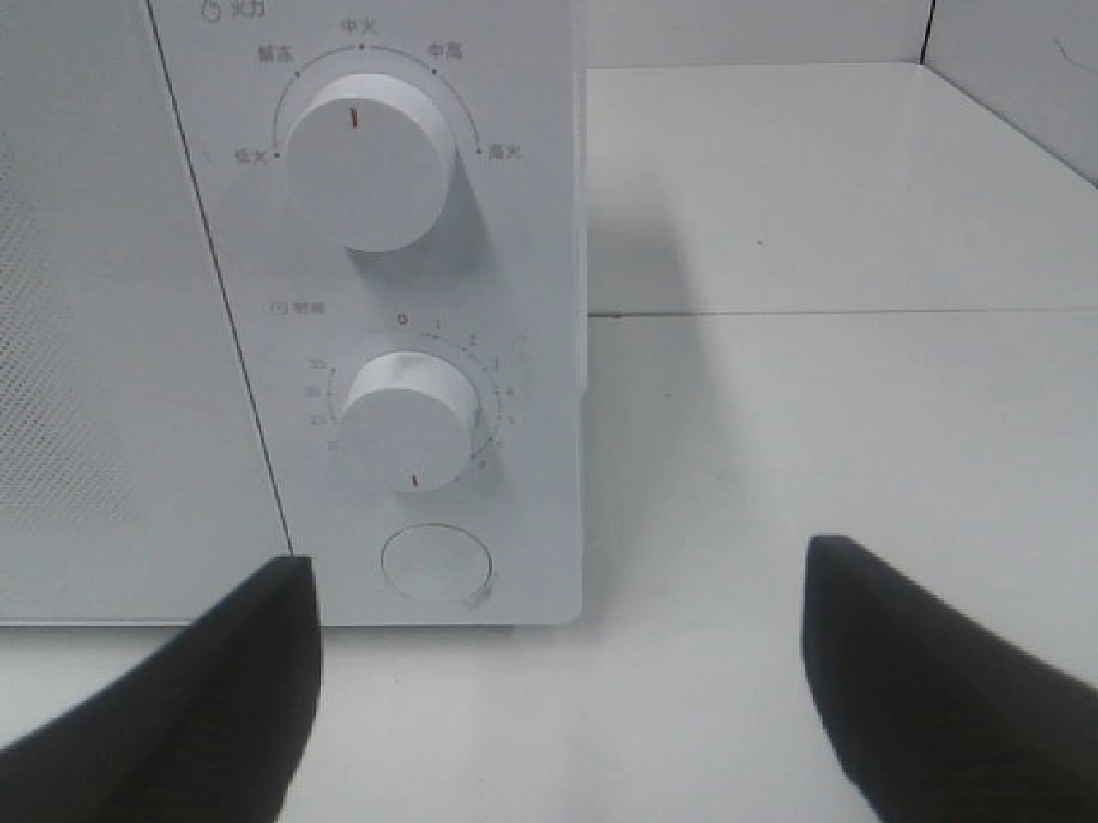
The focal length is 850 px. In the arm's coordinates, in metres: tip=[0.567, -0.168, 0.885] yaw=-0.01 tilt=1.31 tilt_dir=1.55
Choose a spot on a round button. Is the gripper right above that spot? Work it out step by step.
Round button: pixel (433, 563)
Spot straight below the gripper: below the image
Gap right in the image ≈ -0.030 m
Gap up in the image ≈ 0.111 m
Image right, in the arm's axes = (cos(yaw), sin(yaw)) = (cos(-0.01), sin(-0.01)) = (1.000, -0.010)
Image up, in the arm's axes = (-sin(yaw), cos(yaw)) = (0.010, 1.000)
Move = gap right · image right + gap up · image up = -0.030 · (1.000, -0.010) + 0.111 · (0.010, 1.000) = (-0.029, 0.111) m
Goal = tip + move = (0.567, -0.168) + (-0.029, 0.111) = (0.538, -0.057) m
Length of the move = √((-0.029)² + 0.111²) = 0.115 m
Lined up (within 0.02 m)? 0.115 ≥ 0.02, so no
